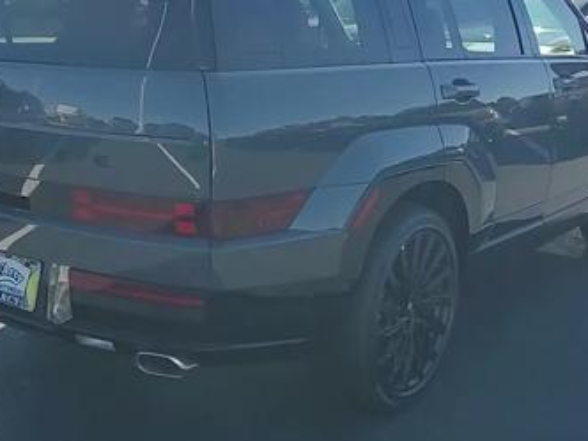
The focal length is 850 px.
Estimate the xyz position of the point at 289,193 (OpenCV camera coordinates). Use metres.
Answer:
(-0.02, -0.09, 2.86)

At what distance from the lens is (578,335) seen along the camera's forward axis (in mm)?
4519

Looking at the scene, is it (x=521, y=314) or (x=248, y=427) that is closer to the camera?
(x=248, y=427)

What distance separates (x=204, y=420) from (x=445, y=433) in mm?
958

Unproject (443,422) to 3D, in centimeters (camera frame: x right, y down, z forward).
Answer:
(60, 82, 358)

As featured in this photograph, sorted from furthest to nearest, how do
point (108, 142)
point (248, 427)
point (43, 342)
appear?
point (43, 342) > point (248, 427) > point (108, 142)

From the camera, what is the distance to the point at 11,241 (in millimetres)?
3025

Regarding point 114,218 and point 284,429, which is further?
point 284,429

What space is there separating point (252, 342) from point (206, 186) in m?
0.59

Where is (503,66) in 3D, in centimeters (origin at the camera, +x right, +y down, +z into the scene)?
(100, -74, 412)

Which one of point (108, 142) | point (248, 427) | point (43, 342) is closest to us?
point (108, 142)

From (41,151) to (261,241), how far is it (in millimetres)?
822

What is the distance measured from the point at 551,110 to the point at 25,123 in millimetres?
2787

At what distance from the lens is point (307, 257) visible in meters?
2.94

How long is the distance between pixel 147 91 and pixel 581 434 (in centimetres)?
220

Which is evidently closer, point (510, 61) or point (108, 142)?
point (108, 142)

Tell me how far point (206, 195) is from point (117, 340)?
62cm

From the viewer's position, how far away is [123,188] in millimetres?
2743

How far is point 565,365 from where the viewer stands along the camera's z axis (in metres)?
4.15

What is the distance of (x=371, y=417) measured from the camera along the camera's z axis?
3509mm

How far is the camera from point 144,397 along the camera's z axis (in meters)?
3.61

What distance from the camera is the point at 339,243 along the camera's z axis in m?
3.03

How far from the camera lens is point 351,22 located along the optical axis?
326cm
